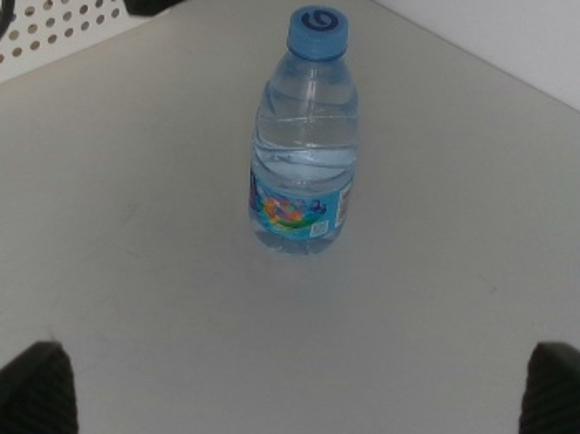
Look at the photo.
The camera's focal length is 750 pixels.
- For a two-finger grasp, how wide is the cap at pixel [317, 42]?
- 0.031 m
- whats closer to the camera the bottle label at pixel [302, 217] or the cap at pixel [317, 42]
- the cap
- How far is the bottle label at pixel [302, 217] to the cap at pixel [317, 42]?
- 0.118 m
